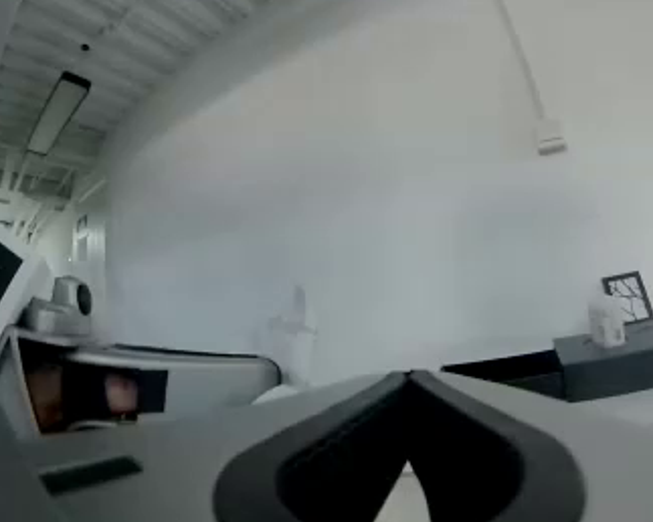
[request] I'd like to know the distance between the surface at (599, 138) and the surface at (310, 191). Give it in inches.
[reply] 39.9 inches
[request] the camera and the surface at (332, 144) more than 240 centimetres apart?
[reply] No
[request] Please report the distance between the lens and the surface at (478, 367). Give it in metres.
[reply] 0.553 metres
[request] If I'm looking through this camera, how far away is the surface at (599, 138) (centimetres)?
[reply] 60.4 centimetres
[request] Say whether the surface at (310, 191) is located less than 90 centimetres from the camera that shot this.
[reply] No
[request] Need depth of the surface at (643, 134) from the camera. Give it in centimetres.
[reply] 52.3 centimetres
